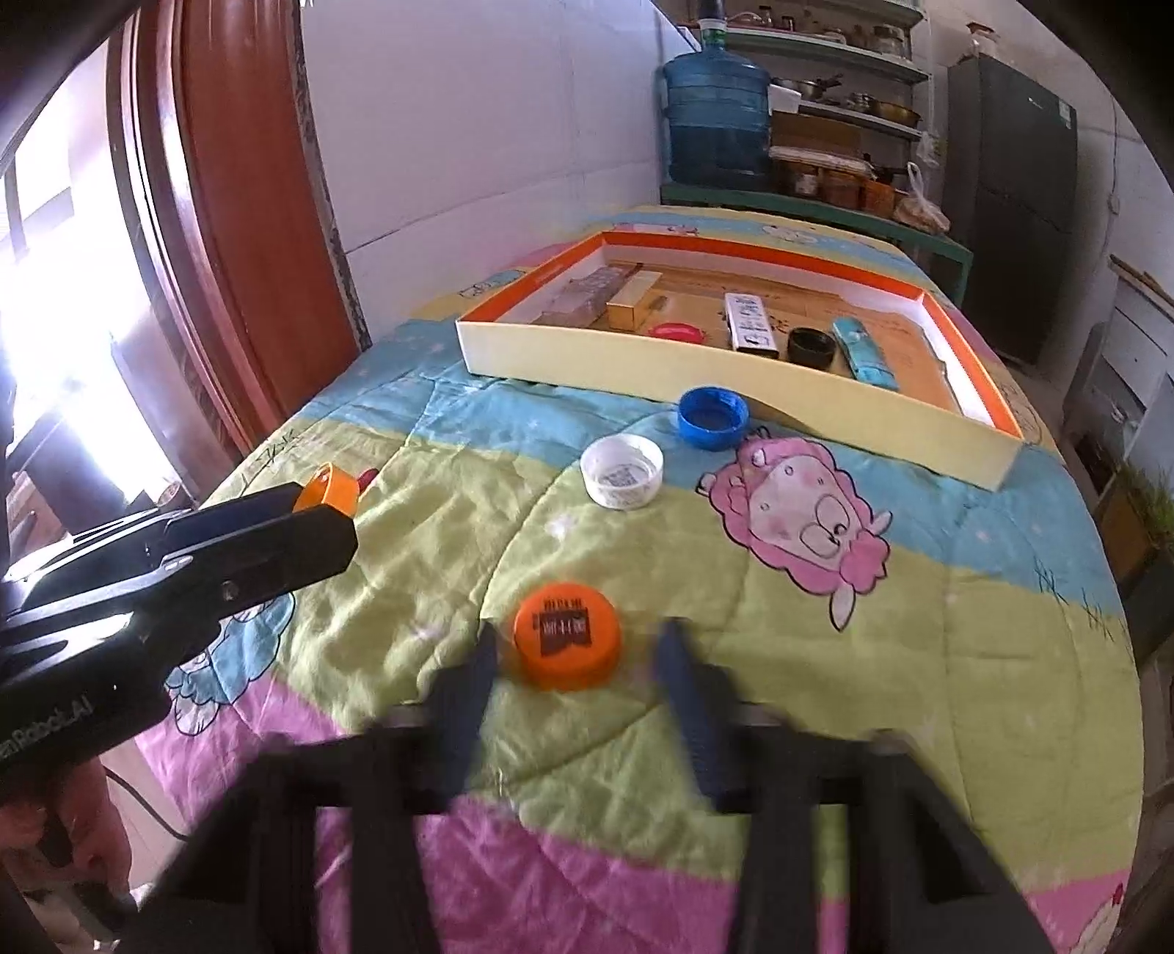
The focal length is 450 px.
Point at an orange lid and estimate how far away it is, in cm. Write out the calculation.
Position in the image: (564, 627)
Endpoints: (513, 636), (619, 636)
Apparent span = 619 - 513 = 106 px
True span ~ 2.9 cm
Depth = focal length * true span / apparent span = 450 * 2.9 / 106 = 12.3 cm
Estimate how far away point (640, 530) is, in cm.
15.7
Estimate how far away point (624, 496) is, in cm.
15.9
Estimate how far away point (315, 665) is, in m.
0.13
